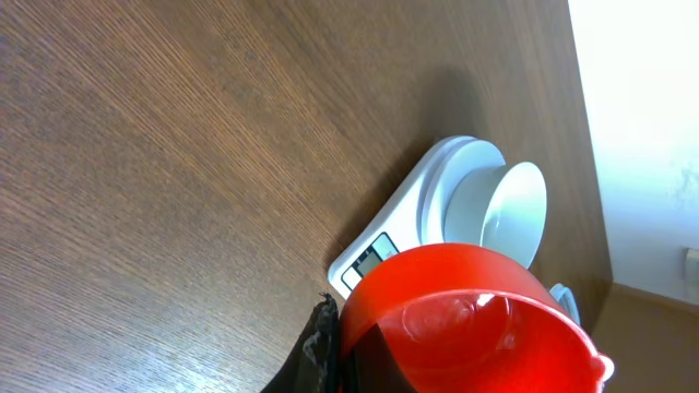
(1) what is distance of point column 371, row 360 to the camera
In meters, please.
Solution: 0.064 m.
(2) Determine whether point column 38, row 207 or point column 356, row 138 is closer to the camera.
Solution: Point column 38, row 207.
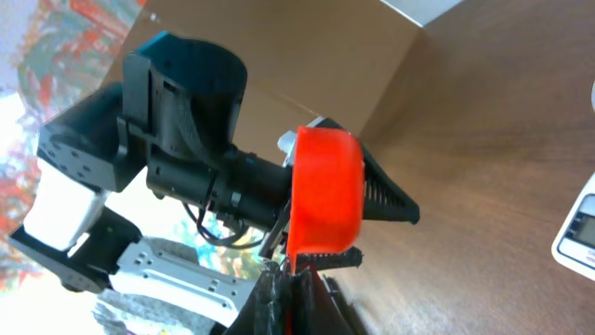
(3) what is distance of point column 372, row 114 to the camera
In meters, please.
Solution: 0.944 m.
(4) Determine whether point column 225, row 291 or point column 22, row 161 is closer to the camera.
Solution: Point column 225, row 291.
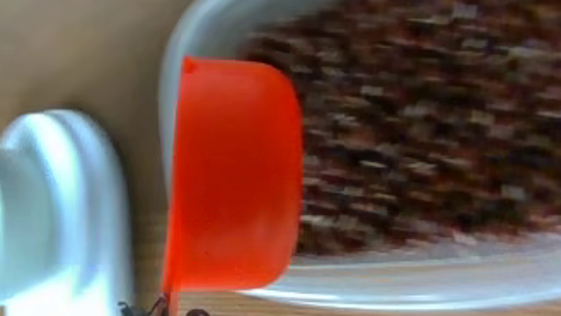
(5) what is distance of point column 522, row 142 to the camera
In meters, please.
Solution: 0.173 m.
(6) Determine whether point column 384, row 89 or point column 96, row 17 is closer to the camera.
Solution: Point column 384, row 89.
